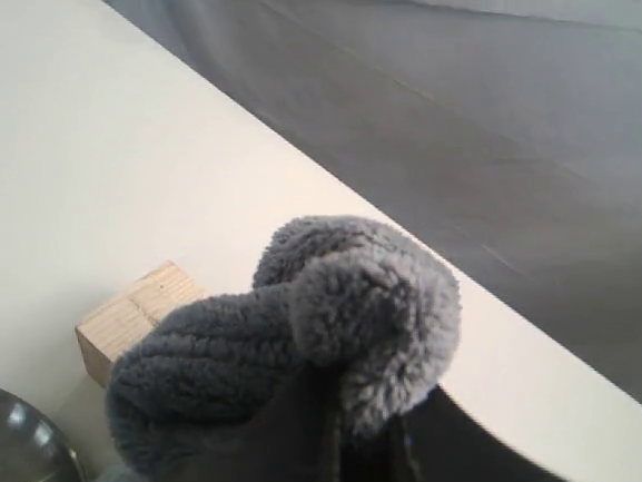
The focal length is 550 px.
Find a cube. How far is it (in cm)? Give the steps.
Location: (139, 317)
Opposite edges: (84, 361), (183, 270)
Apparent size = √((183 − 84)² + (361 − 270)²) = 134 px
True size ≈ 9.7 cm
Depth = focal length × true size / apparent size = 550 × 9.7 / 134 = 39.8 cm
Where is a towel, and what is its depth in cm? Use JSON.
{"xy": [335, 323], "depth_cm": 9.6}
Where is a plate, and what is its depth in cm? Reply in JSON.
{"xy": [33, 469], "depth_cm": 38.3}
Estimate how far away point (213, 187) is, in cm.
58.6
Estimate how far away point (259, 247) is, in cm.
55.5
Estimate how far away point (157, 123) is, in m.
0.618
